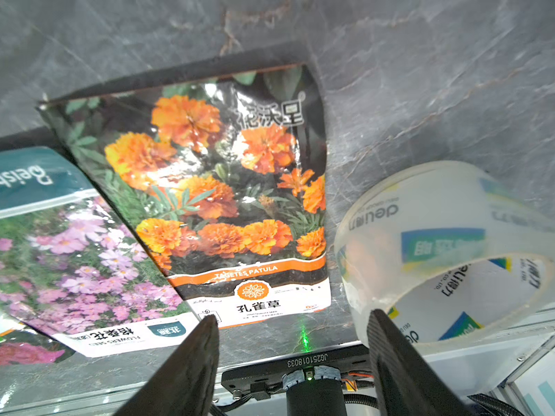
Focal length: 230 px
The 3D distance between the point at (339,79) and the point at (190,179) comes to 3.0 inches.
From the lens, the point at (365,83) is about 3.6 inches away.
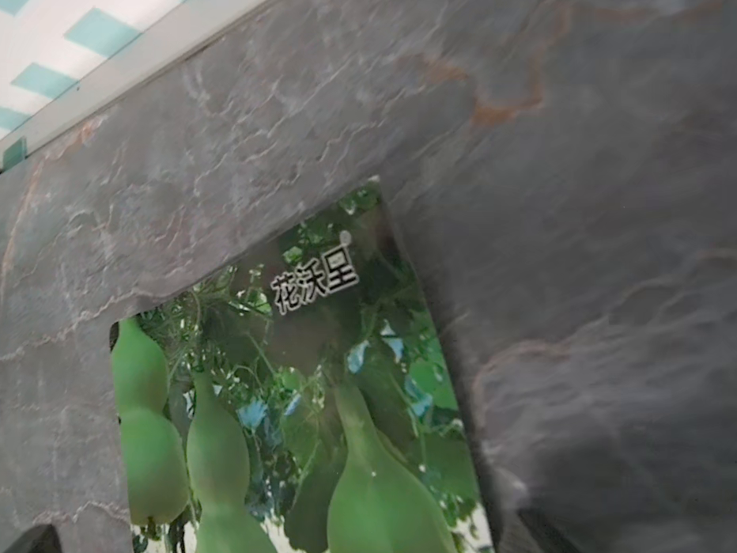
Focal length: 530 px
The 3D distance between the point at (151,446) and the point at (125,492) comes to 1.0 inches.
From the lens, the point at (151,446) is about 6.5 inches away.
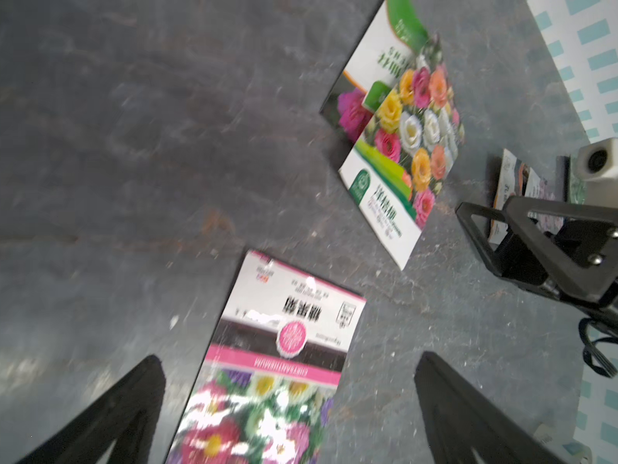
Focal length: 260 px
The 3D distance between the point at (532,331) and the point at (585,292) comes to 11.3 inches.
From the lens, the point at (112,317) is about 5.0 inches away.
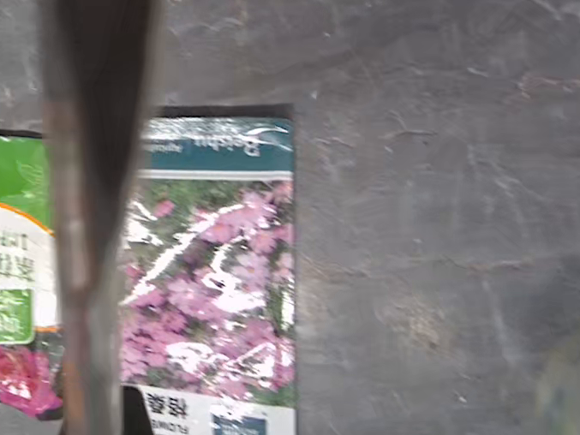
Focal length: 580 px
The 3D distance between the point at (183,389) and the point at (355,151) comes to 5.5 inches.
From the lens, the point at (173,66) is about 10.2 inches away.
